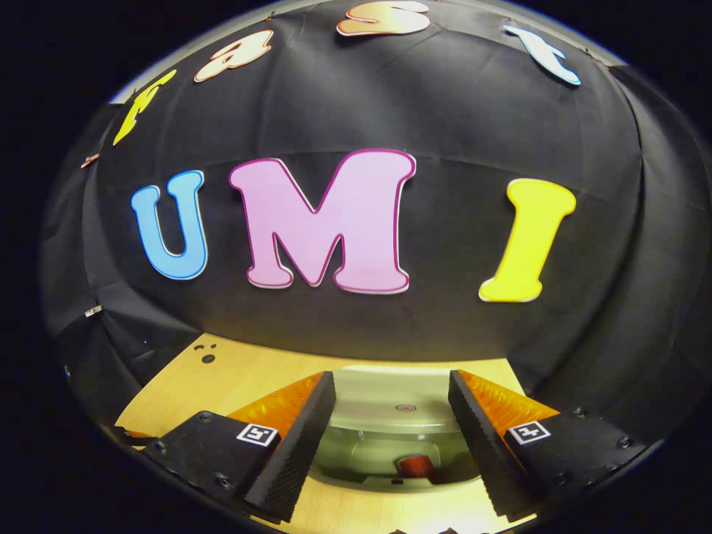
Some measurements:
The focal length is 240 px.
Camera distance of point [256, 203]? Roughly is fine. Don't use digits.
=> forty-one centimetres
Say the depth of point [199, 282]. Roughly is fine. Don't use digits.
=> fifty-five centimetres
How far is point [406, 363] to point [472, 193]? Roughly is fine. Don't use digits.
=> fifty-one centimetres
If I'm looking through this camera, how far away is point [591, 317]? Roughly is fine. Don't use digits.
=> thirty-nine centimetres
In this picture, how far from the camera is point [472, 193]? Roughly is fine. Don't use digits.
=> thirty-four centimetres
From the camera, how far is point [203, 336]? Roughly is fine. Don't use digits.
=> seventy-eight centimetres
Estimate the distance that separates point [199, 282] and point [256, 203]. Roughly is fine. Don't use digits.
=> thirty-three centimetres
